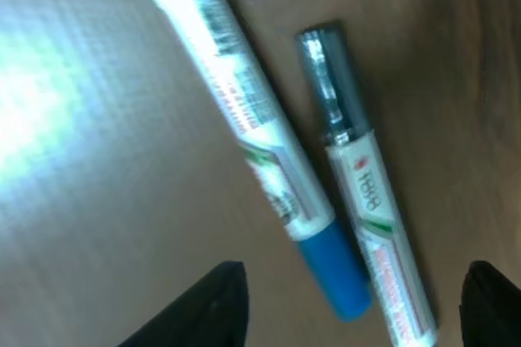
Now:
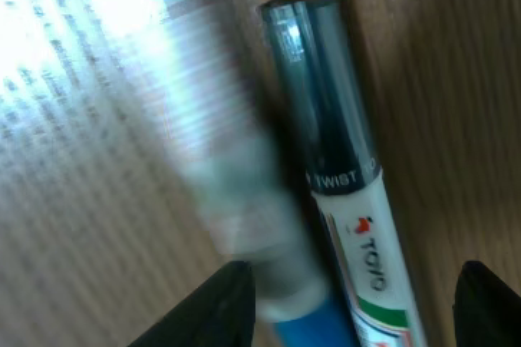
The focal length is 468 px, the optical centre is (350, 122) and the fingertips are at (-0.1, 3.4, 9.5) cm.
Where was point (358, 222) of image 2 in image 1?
[356, 161]
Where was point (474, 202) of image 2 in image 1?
[435, 155]
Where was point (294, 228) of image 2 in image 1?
[312, 175]
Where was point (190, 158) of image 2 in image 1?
[242, 130]
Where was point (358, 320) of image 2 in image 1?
[359, 236]
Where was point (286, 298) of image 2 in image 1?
[308, 221]
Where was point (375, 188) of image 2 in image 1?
[366, 138]
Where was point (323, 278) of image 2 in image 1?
[331, 209]
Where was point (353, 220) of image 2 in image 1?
[353, 160]
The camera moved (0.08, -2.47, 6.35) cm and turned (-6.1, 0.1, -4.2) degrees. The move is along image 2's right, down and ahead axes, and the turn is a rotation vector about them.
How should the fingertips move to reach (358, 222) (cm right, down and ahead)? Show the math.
Same point in image 1: (356, 161)
Lens distortion: small
Corrected for the turn = (356, 161) rotated by (6.1, -0.1, 4.2) degrees = (354, 111)
Disparity in y = 111 - 222 = -111 px
Pixels from centre = 111 - 122 = -11 px
Depth = (focal length * move down - pixels from centre * move ahead) / disparity = (468 * (-2.47) - (-11) * 6.35) / (-111) = (-1155.96 - (-69.85)) / (-111) = -1086.11 / (-111) = 9.8 cm
Right of the camera = (x - centre x) * depth / focal length = (358 - 350) * 9.8 / 468 = 0.2 cm
Down from the camera = (y - centre y) * depth / focal length = (222 - 122) * 9.8 / 468 = 2.1 cm
From the fingertips = (right, down, depth) - fingertips = (0.2, 2.1, 9.8) - (-0.1, 3.4, 9.5) = (0.3, -1.3, 0.3) cm
Between the fingers? maybe
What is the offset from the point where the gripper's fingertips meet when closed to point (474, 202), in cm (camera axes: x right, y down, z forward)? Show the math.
Same point in image 1: (435, 155)
Lens distortion: small
Corrected for the turn = (435, 155) rotated by (6.1, -0.1, 4.2) degrees = (433, 111)
Disparity in y = 111 - 202 = -91 px
Pixels from centre = 111 - 122 = -11 px
Depth = (focal length * move down - pixels from centre * move ahead) / disparity = (468 * (-2.47) - (-11) * 6.35) / (-91) = (-1155.96 - (-69.85)) / (-91) = -1086.11 / (-91) = 11.9 cm
Right of the camera = (x - centre x) * depth / focal length = (474 - 350) * 11.9 / 468 = 3.2 cm
Down from the camera = (y - centre y) * depth / focal length = (202 - 122) * 11.9 / 468 = 2.0 cm
From the fingertips = (right, down, depth) - fingertips = (3.2, 2.0, 11.9) - (-0.1, 3.4, 9.5) = (3.3, -1.4, 2.4) cm
Between the fingers? no
